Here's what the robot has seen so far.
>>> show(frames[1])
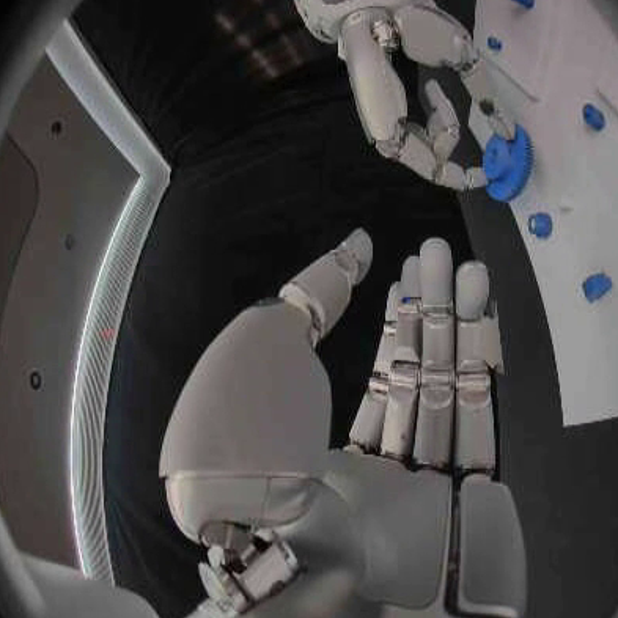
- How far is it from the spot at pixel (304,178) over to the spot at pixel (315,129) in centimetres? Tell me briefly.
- About 35.8 centimeters, straight-line.
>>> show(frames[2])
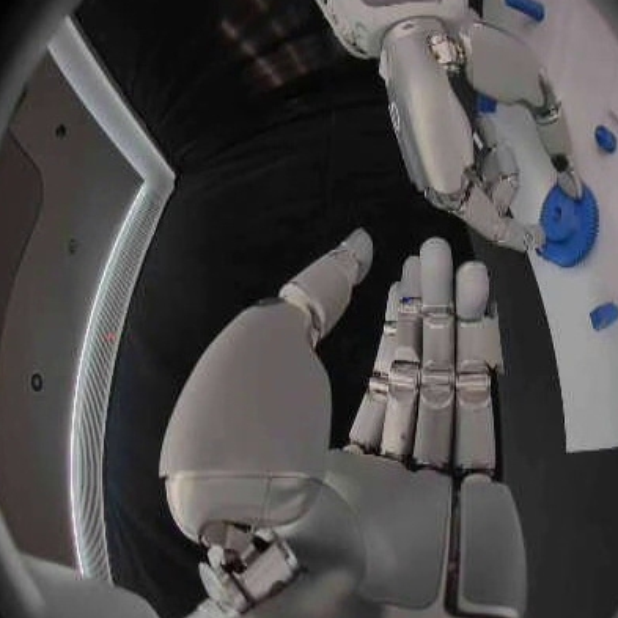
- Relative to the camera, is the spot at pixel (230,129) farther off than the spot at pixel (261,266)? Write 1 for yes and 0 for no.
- 1
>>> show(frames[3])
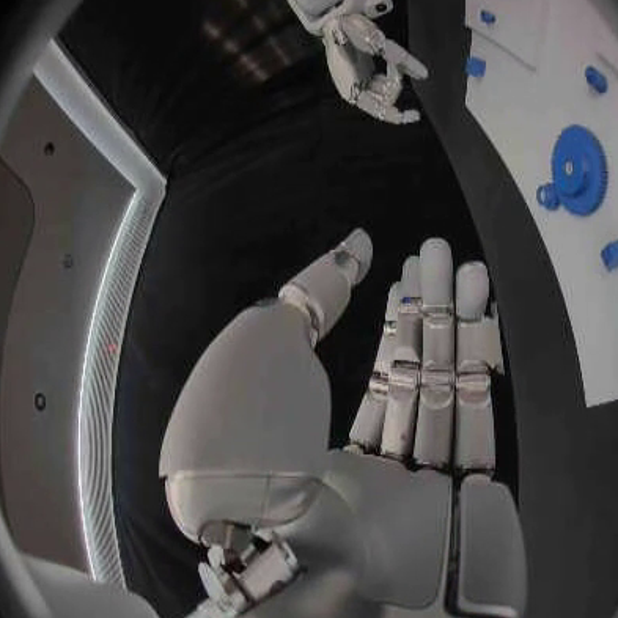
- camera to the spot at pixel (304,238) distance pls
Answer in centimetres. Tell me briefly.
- Maybe 81.6 centimeters.
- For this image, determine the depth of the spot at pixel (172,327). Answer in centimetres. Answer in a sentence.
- Its depth is about 104.0 centimeters.
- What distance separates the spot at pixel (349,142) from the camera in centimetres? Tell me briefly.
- Close to 90.5 centimeters.
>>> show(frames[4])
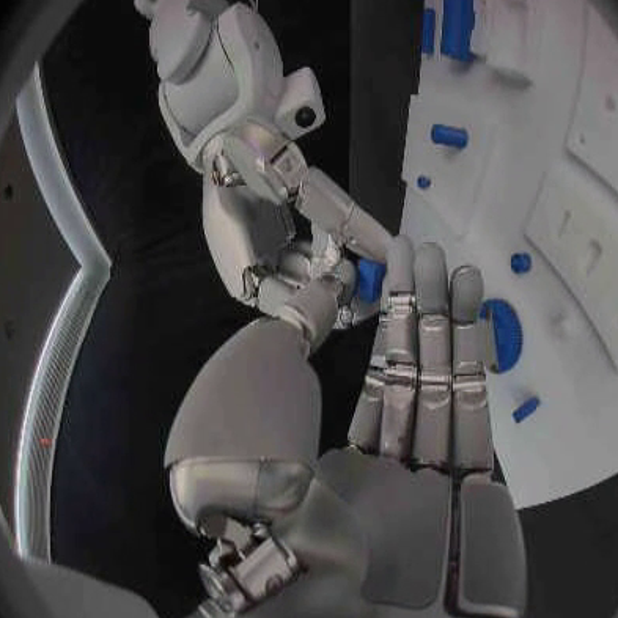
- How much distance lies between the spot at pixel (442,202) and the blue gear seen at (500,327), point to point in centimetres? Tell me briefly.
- roughly 13.6 centimeters
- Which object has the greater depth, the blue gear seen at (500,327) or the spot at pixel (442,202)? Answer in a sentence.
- The spot at pixel (442,202) is further.
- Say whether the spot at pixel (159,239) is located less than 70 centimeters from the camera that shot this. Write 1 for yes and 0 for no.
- 0
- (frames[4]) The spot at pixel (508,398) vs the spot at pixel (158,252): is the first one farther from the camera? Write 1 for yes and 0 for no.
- 0
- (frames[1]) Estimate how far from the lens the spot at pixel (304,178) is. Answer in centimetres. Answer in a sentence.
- The camera is 96.1 centimeters from the spot at pixel (304,178).
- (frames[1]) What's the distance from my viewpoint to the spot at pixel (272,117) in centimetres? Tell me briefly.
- Roughly 134.7 centimeters from the viewpoint.
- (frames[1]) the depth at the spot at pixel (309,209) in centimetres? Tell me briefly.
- Maybe 87.7 centimeters.
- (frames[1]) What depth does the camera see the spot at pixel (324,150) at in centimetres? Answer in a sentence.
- That's 98.5 centimeters.
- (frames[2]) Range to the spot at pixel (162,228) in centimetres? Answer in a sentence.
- It's about 157.1 centimeters away.
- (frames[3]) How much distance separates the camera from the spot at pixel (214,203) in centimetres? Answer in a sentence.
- It's about 122.6 centimeters away.
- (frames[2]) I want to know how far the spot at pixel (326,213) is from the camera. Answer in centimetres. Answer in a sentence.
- It's 86.2 centimeters away.
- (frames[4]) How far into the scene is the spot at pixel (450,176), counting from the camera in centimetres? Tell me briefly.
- Roughly 18.8 centimeters from the viewpoint.
